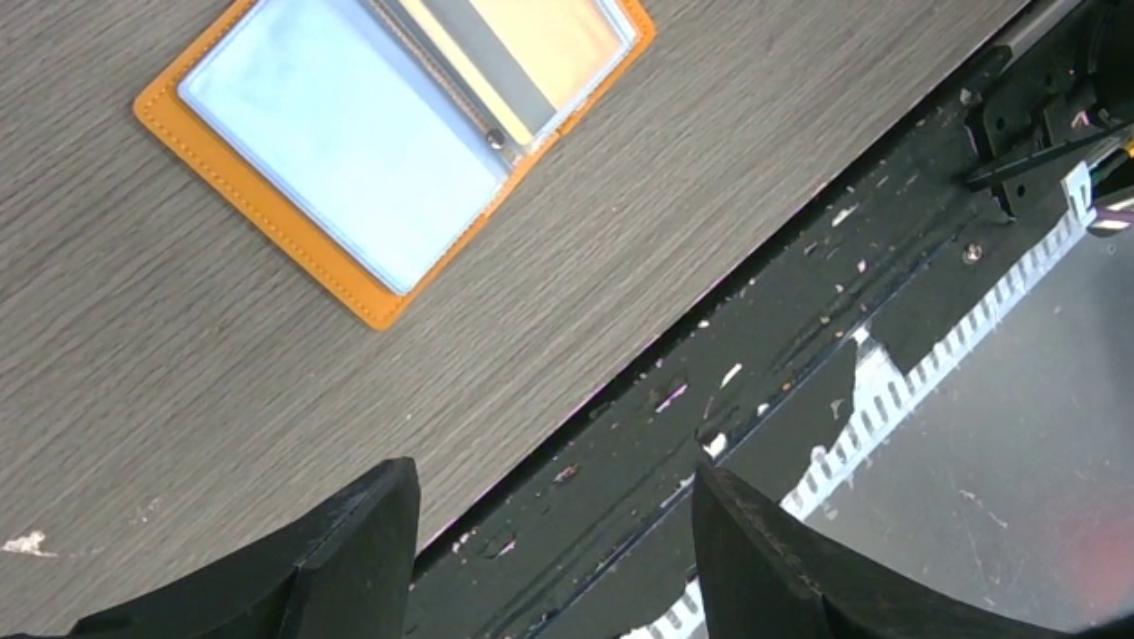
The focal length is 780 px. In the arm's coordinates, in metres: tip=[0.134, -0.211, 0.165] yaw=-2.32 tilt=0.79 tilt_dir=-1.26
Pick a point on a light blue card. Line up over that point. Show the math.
Light blue card: pixel (308, 87)
Where the gripper would land: (369, 352)
Offset right in the image ≈ -0.017 m
Offset up in the image ≈ 0.089 m
Image right, in the arm's axes = (cos(yaw), sin(yaw)) = (cos(-2.32), sin(-2.32)) = (-0.681, -0.732)
Image up, in the arm's axes = (-sin(yaw), cos(yaw)) = (0.732, -0.681)
Move = offset right × image right + offset up × image up = -0.017 × (-0.681, -0.732) + 0.089 × (0.732, -0.681) = (0.077, -0.048) m
Goal = tip + move = (0.134, -0.211) + (0.077, -0.048) = (0.211, -0.259) m
Distance to move = √(0.077² + (-0.048)²) = 0.091 m
Already lined up (within 0.02 m)? 0.091 ≥ 0.02, so no
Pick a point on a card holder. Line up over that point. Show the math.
Card holder: pixel (382, 85)
Where the gripper would land: (369, 352)
Offset right in the image ≈ 0.006 m
Offset up in the image ≈ 0.090 m
Image right, in the arm's axes = (cos(yaw), sin(yaw)) = (cos(-2.32), sin(-2.32)) = (-0.681, -0.732)
Image up, in the arm's axes = (-sin(yaw), cos(yaw)) = (0.732, -0.681)
Move = offset right × image right + offset up × image up = 0.006 × (-0.681, -0.732) + 0.090 × (0.732, -0.681) = (0.062, -0.066) m
Goal = tip + move = (0.134, -0.211) + (0.062, -0.066) = (0.196, -0.277) m
Distance to move = √(0.062² + (-0.066)²) = 0.091 m
Already lined up (within 0.02 m)? 0.091 ≥ 0.02, so no
